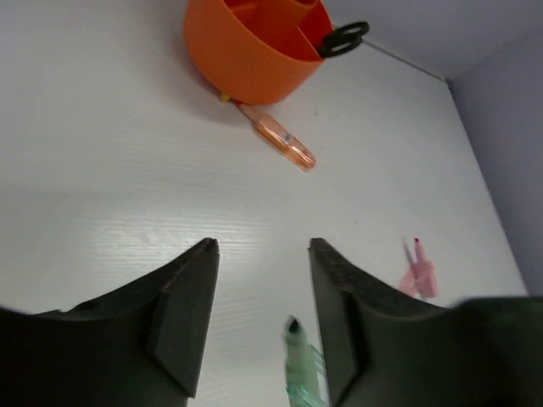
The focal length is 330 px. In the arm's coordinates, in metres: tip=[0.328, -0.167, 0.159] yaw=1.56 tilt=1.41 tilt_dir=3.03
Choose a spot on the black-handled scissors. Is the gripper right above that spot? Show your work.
Black-handled scissors: at (345, 37)
Going straight down, the gripper lands at: (167, 302)
Offset right in the picture: about 0.101 m
Offset up in the picture: about 0.243 m
Picture right, in the arm's axes = (cos(yaw), sin(yaw)) = (cos(1.56), sin(1.56)) = (0.011, 1.000)
Picture up, in the arm's axes = (-sin(yaw), cos(yaw)) = (-1.000, 0.011)
Move = offset right * picture right + offset up * picture up = 0.101 * (0.011, 1.000) + 0.243 * (-1.000, 0.011) = (-0.242, 0.104) m
Target = tip + move = (0.328, -0.167) + (-0.242, 0.104) = (0.086, -0.063) m
Length of the move = sqrt((-0.242)^2 + 0.104^2) = 0.263 m
Lined up (within 0.02 m)? 0.263 >= 0.02, so no
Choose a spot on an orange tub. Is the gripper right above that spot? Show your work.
Orange tub: at (251, 47)
Going straight down, the gripper lands at: (167, 302)
Offset right in the picture: about 0.016 m
Offset up in the picture: about 0.204 m
Picture right, in the arm's axes = (cos(yaw), sin(yaw)) = (cos(1.56), sin(1.56)) = (0.011, 1.000)
Picture up, in the arm's axes = (-sin(yaw), cos(yaw)) = (-1.000, 0.011)
Move = offset right * picture right + offset up * picture up = 0.016 * (0.011, 1.000) + 0.204 * (-1.000, 0.011) = (-0.204, 0.018) m
Target = tip + move = (0.328, -0.167) + (-0.204, 0.018) = (0.124, -0.149) m
Length of the move = sqrt((-0.204)^2 + 0.018^2) = 0.205 m
Lined up (within 0.02 m)? 0.205 >= 0.02, so no
